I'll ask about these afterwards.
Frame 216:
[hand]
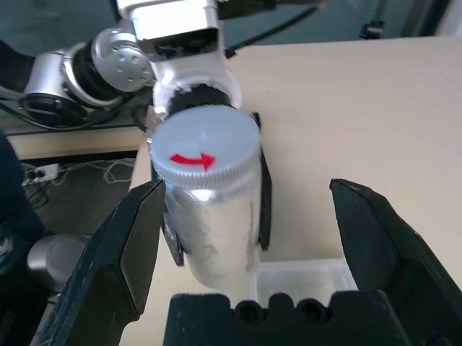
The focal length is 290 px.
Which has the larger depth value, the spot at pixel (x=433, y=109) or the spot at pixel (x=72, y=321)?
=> The spot at pixel (x=433, y=109)
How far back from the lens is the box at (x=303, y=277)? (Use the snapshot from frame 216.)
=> 30 cm
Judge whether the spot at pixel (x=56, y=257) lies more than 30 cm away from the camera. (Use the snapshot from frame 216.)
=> Yes
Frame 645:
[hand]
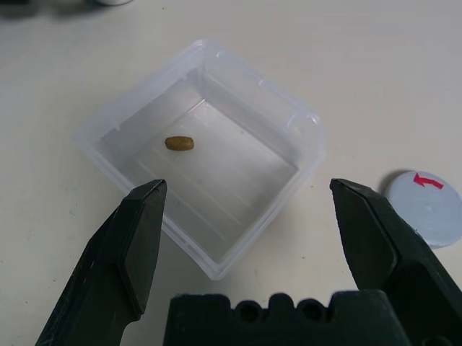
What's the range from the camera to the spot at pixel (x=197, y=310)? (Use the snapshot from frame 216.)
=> 6 cm
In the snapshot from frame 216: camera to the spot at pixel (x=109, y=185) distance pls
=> 135 cm
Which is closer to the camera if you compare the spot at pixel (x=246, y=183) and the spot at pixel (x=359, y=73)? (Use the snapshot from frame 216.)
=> The spot at pixel (x=246, y=183)
